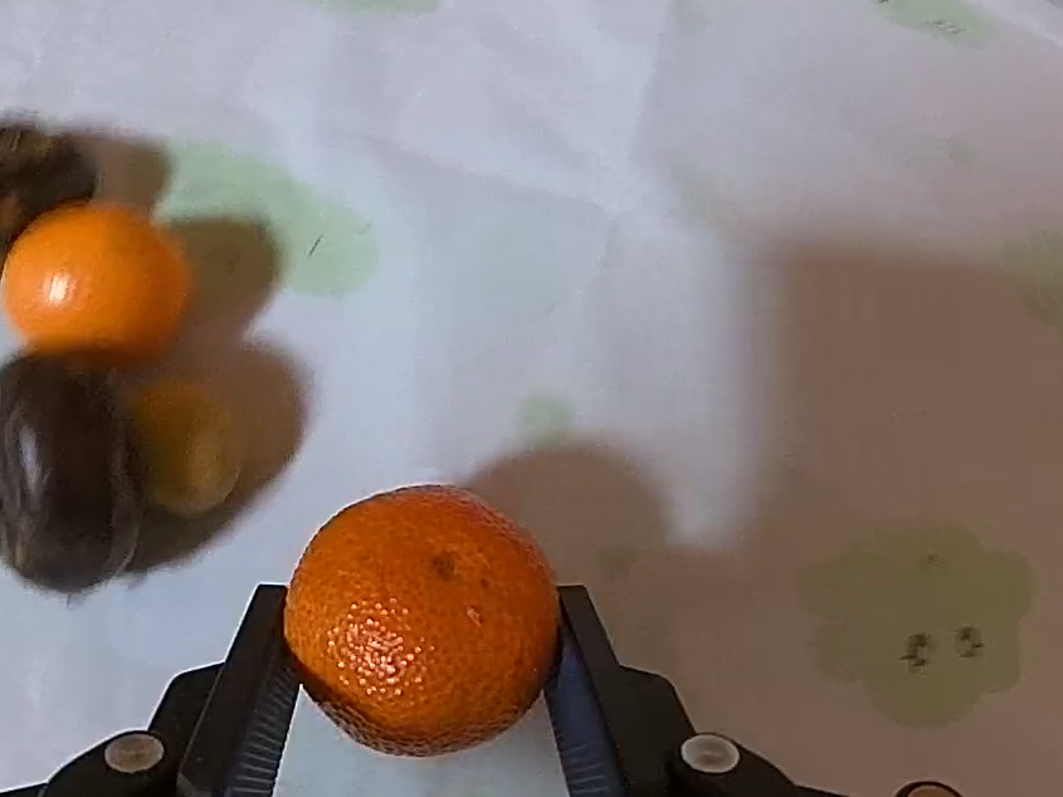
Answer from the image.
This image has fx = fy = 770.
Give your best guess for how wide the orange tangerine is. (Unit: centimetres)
3.9 cm
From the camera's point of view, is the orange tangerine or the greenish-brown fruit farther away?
the greenish-brown fruit
